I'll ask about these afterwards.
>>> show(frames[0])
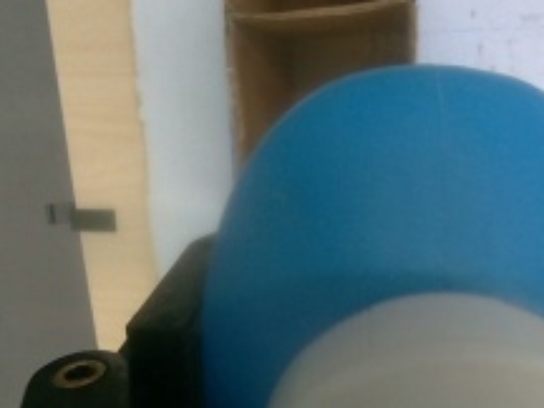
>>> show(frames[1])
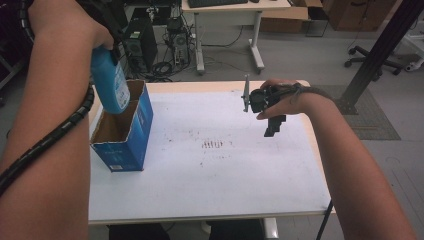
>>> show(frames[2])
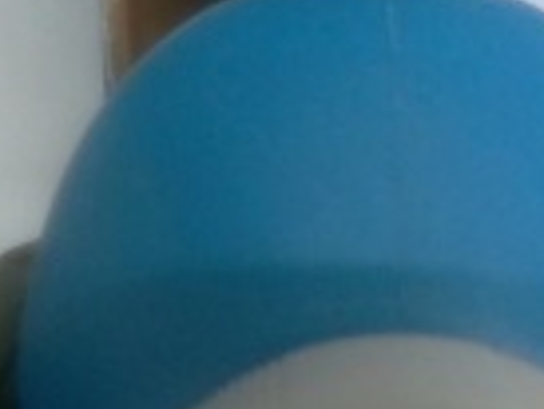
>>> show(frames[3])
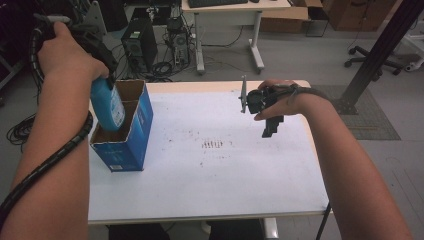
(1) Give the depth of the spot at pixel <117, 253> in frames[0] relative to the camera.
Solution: About 0.541 m.
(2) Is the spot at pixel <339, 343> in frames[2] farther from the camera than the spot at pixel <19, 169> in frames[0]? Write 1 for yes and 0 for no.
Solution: 0
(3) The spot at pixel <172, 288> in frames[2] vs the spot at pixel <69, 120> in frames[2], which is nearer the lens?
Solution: The spot at pixel <172, 288> in frames[2].
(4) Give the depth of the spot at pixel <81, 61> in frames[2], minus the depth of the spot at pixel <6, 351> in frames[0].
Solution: -0.945 m.
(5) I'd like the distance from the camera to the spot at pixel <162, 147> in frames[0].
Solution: About 0.501 m.
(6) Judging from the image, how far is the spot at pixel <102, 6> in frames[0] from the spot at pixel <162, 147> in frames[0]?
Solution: About 0.130 m.
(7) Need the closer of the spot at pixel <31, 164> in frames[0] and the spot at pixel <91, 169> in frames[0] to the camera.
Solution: The spot at pixel <91, 169> in frames[0].
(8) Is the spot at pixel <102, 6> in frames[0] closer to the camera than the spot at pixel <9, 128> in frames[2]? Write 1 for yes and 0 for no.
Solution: 0
